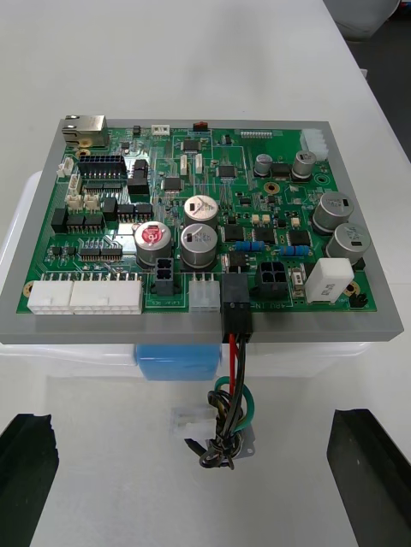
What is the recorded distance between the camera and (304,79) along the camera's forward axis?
563 mm

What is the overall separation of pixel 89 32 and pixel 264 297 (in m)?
0.717

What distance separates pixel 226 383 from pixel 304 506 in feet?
0.533

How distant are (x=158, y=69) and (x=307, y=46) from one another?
29.0 cm

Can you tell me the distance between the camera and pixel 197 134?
0.228 meters

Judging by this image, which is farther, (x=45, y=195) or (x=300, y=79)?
(x=300, y=79)

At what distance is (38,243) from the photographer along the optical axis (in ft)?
0.581

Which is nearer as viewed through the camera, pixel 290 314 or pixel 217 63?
pixel 290 314

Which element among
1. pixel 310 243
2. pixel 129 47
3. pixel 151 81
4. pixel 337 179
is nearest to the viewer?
pixel 310 243

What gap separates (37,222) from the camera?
185mm

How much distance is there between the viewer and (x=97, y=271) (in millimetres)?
169

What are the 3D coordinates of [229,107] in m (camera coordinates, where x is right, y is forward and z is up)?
(0.042, 0.516, 0.255)

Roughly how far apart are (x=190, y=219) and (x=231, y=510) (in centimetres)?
21.7

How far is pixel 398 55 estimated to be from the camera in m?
2.312

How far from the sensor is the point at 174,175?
20.7 centimetres

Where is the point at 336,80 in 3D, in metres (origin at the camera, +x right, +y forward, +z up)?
(0.226, 0.564, 0.326)

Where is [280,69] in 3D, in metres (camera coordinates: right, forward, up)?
(0.135, 0.579, 0.353)

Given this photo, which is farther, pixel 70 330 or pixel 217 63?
pixel 217 63

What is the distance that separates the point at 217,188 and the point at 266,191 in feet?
0.096

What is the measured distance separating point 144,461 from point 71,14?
0.829 meters

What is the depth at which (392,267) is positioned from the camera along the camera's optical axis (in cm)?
36.5

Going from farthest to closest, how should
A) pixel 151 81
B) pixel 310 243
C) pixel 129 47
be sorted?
1. pixel 129 47
2. pixel 151 81
3. pixel 310 243

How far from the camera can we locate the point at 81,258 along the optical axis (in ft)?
0.567
